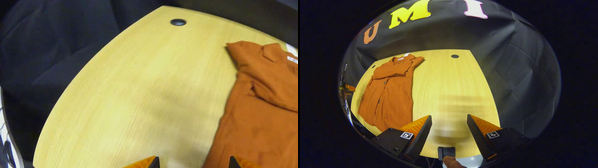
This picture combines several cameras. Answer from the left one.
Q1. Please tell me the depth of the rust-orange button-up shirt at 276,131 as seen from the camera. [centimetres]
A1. 19.0 centimetres

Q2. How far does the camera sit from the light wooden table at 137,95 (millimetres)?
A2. 309 millimetres

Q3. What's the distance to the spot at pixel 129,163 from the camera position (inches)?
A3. 9.0 inches

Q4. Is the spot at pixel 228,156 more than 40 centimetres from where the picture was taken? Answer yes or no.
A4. no

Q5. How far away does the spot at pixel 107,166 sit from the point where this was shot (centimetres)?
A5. 22.9 centimetres

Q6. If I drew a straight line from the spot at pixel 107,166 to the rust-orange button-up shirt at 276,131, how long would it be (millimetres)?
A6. 356 millimetres

